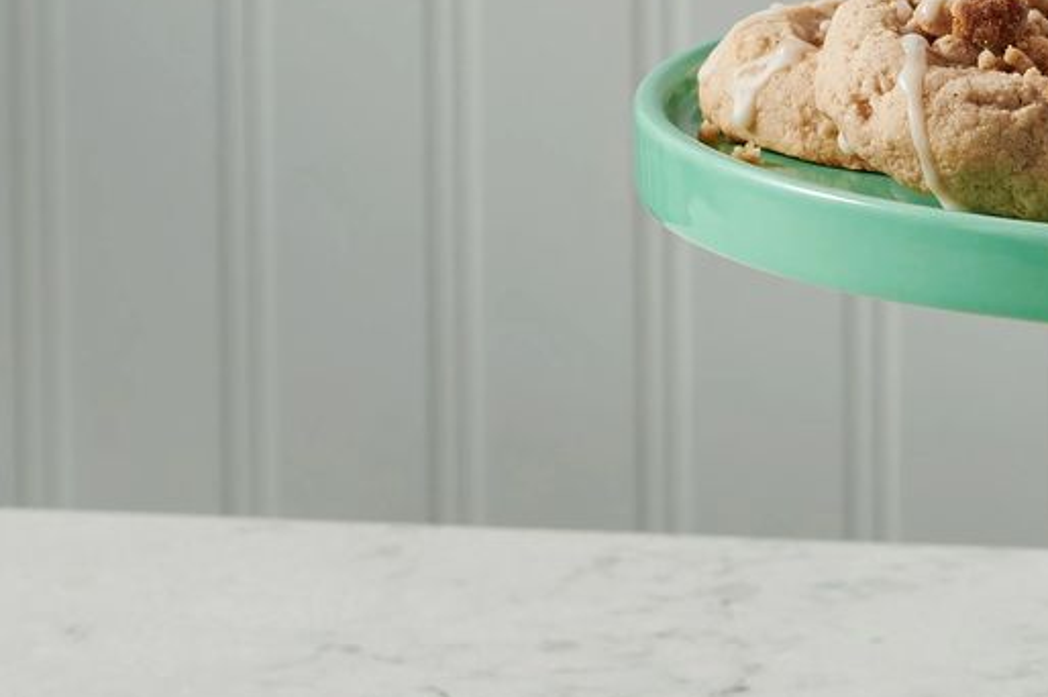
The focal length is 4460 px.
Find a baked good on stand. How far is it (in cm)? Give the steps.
Location: (773, 84)
Opposite edges: (761, 13), (786, 153)
Span in pixels = sqrt((786 - 761)**2 + (153 - 13)**2) = 142 px
Actual span ~ 2.7 cm
Distance from the camera = focal length * actual span / span in pixels = 4460 * 2.7 / 142 = 84.8 cm
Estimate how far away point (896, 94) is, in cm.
81.2
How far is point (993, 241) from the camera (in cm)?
77.6
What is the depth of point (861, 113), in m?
0.83
